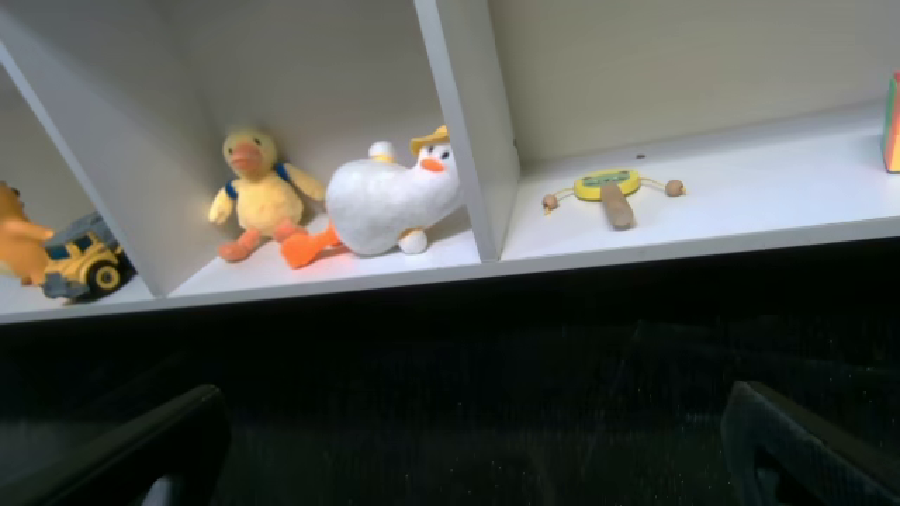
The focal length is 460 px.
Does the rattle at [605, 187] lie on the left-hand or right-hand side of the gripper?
right
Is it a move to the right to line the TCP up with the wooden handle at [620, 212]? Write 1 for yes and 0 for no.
1
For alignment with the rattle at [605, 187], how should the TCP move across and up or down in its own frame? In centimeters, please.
right by 11.8 / down by 4.7
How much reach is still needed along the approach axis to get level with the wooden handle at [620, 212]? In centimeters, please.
22.9
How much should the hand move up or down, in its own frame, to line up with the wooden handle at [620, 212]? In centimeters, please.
down by 4.8
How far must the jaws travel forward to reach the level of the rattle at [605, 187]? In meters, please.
0.277
